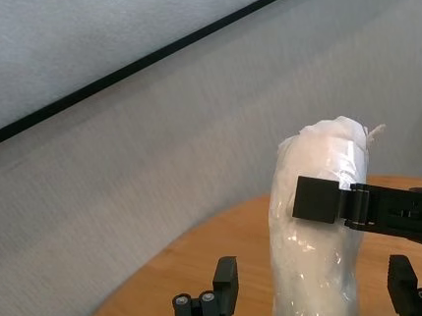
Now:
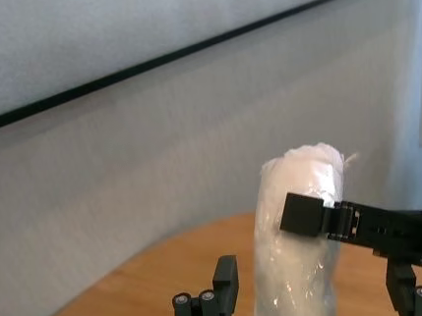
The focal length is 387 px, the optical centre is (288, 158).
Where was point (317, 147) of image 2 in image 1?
[335, 121]
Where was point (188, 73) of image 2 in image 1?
[218, 49]
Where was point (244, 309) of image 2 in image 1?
hidden
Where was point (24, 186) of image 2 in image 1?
[71, 175]
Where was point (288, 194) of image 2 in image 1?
[300, 178]
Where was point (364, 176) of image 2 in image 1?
[413, 140]
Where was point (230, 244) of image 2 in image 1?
hidden
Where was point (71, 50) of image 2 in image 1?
[98, 39]
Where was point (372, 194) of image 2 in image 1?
out of view
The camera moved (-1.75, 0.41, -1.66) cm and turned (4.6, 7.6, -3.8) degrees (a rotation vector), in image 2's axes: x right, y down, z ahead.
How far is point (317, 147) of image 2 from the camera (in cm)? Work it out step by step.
Match in image 1: (335, 121)
Lens distortion: small
With the camera's turn undone = (335, 121) rotated by (-4.6, -7.6, 3.8) degrees = (285, 154)
Disparity in x = 285 − 317 = -32 px
Pixels from centre = 285 − 288 = -3 px
Depth = (focal length × move right − pixels from centre × move ahead) ÷ disparity = (387 × (-1.75) − (-3) × (-1.66)) ÷ (-32) = (-677.25 − 4.98) ÷ (-32) = -682.23 ÷ (-32) = 21.3 cm
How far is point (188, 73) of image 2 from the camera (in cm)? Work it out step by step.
Match in image 1: (218, 49)
Lens distortion: small
With the camera's turn undone = (218, 49) rotated by (-4.6, -7.6, 3.8) degrees = (172, 73)
Disparity in x = 172 − 188 = -16 px
Pixels from centre = 172 − 288 = -116 px
Depth = (focal length × move right − pixels from centre × move ahead) ÷ disparity = (387 × (-1.75) − (-116) × (-1.66)) ÷ (-16) = (-677.25 − 192.56) ÷ (-16) = -869.81 ÷ (-16) = 54.4 cm
